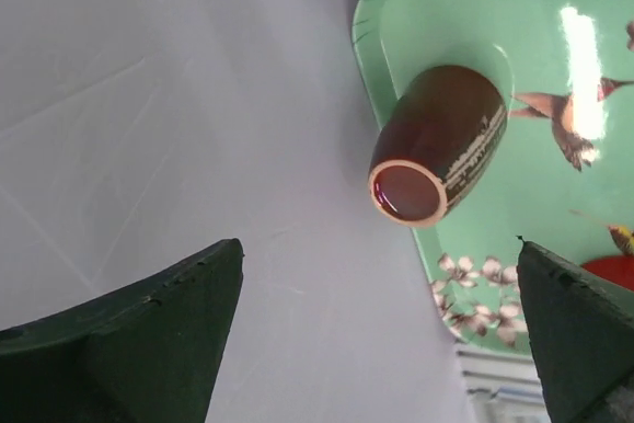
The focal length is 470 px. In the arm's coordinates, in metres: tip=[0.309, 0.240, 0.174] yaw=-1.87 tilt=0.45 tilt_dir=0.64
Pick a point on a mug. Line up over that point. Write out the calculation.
Mug: at (440, 136)
Where the gripper would land: (476, 76)
Gap right in the picture: about -0.006 m
Gap up in the picture: about -0.012 m
Picture right, in the arm's axes = (cos(yaw), sin(yaw)) = (cos(-1.87), sin(-1.87)) = (-0.295, -0.956)
Picture up, in the arm's axes = (-sin(yaw), cos(yaw)) = (0.956, -0.295)
Move = gap right * picture right + gap up * picture up = -0.006 * (-0.295, -0.956) + (-0.012) * (0.956, -0.295) = (-0.010, 0.009) m
New position = tip + move = (0.309, 0.240) + (-0.010, 0.009) = (0.299, 0.249) m
Length of the move = sqrt((-0.010)^2 + 0.009^2) = 0.013 m
Lined up already (within 0.02 m)? 0.013 < 0.02, so yes
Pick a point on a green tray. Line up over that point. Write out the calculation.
Green tray: at (553, 4)
Where the gripper would land: (476, 76)
Gap right in the picture: about 0.033 m
Gap up in the picture: about 0.042 m
Picture right, in the arm's axes = (cos(yaw), sin(yaw)) = (cos(-1.87), sin(-1.87)) = (-0.295, -0.956)
Picture up, in the arm's axes = (-sin(yaw), cos(yaw)) = (0.956, -0.295)
Move = gap right * picture right + gap up * picture up = 0.033 * (-0.295, -0.956) + 0.042 * (0.956, -0.295) = (0.030, -0.044) m
New position = tip + move = (0.309, 0.240) + (0.030, -0.044) = (0.339, 0.196) m
Length of the move = sqrt(0.030^2 + (-0.044)^2) = 0.053 m
Lined up already (within 0.02 m)? 0.053 >= 0.02, so no
